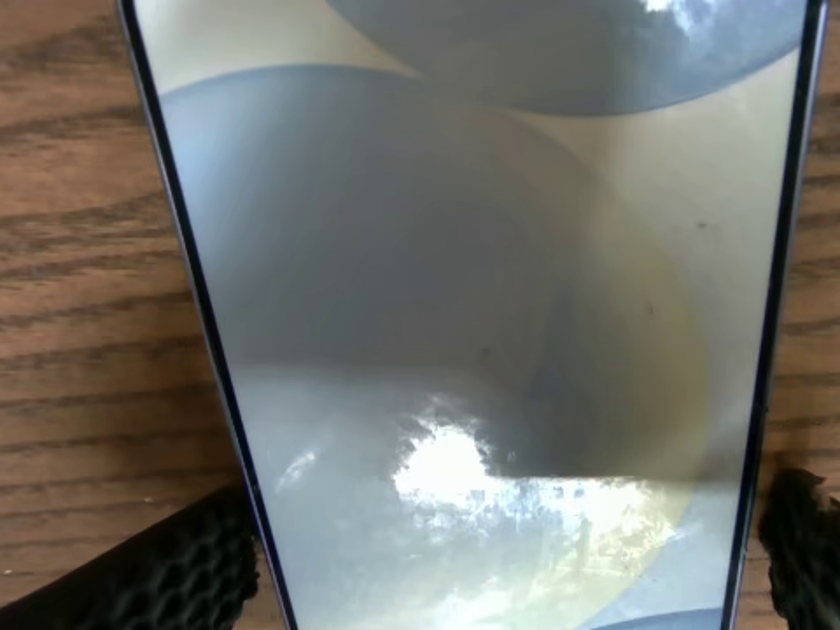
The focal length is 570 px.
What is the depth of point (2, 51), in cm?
7.0
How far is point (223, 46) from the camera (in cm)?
6.4
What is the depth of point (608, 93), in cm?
6.6
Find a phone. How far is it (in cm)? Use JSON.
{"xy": [483, 177], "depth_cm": 7.0}
